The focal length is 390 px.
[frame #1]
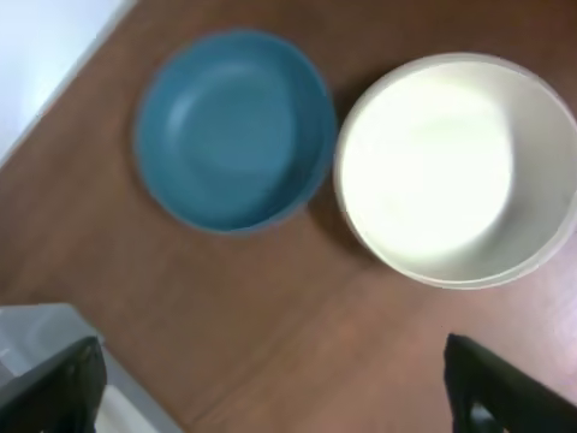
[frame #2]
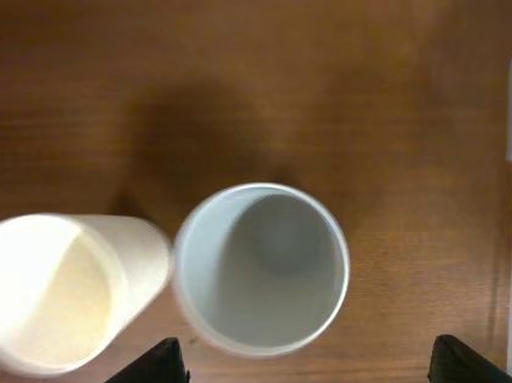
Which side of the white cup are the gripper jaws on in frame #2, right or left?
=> Right.
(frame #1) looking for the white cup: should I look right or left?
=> Right.
